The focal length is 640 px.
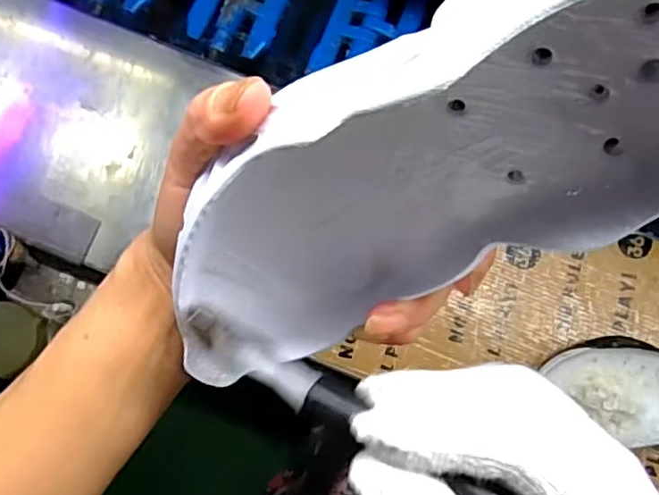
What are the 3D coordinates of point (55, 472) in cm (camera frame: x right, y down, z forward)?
(-11.1, 9.3, 26.7)

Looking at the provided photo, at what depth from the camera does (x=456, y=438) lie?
0.641 feet

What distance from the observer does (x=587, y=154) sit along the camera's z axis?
17.1 centimetres

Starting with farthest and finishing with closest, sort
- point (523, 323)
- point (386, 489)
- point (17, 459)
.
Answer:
point (523, 323) → point (17, 459) → point (386, 489)

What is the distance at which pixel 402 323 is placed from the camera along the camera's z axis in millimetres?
237

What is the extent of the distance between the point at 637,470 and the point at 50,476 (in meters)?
0.23

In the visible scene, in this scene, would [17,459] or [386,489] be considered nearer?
[386,489]

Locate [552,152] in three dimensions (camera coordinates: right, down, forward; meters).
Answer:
(0.063, -0.026, 0.175)

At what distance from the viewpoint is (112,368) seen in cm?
27.0

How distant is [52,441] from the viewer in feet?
0.87

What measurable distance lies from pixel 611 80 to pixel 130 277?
7.90 inches

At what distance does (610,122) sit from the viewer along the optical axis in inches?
6.44

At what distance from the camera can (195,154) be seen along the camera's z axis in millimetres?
222

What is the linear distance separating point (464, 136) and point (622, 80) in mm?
43

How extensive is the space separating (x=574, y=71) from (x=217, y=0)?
632 mm

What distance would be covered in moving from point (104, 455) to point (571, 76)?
0.24 meters

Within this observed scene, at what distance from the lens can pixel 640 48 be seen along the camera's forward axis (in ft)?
0.47

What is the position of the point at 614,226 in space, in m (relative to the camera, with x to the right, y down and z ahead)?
(0.079, -0.006, 0.170)

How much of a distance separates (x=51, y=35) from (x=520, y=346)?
56.0 centimetres

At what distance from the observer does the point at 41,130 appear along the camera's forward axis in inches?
26.69

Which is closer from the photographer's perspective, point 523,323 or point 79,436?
point 79,436

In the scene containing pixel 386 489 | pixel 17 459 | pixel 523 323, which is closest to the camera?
pixel 386 489

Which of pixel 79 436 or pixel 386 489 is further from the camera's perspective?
pixel 79 436
